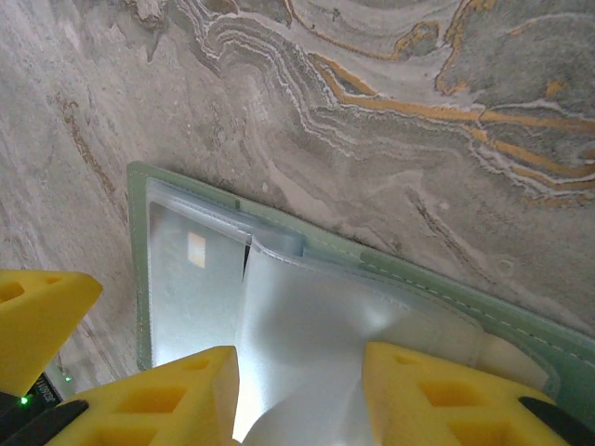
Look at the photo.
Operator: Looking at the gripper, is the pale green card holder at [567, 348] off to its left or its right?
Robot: right
